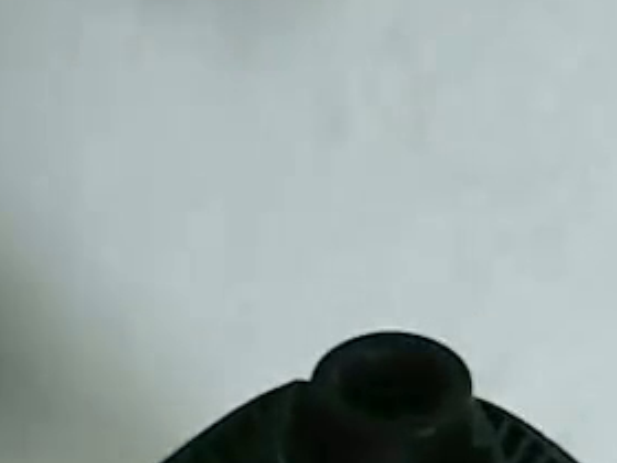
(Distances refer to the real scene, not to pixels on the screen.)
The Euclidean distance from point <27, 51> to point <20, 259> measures 4.5 cm.
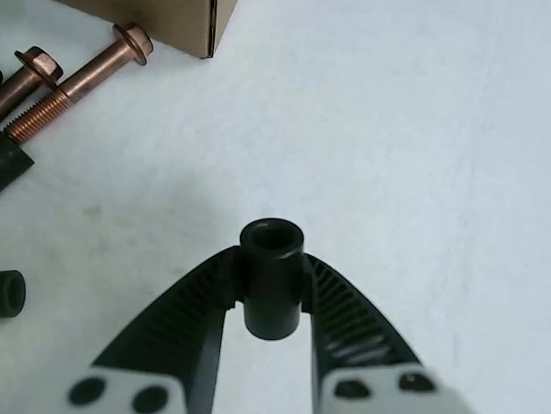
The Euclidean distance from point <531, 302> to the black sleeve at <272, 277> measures 16.6 cm.
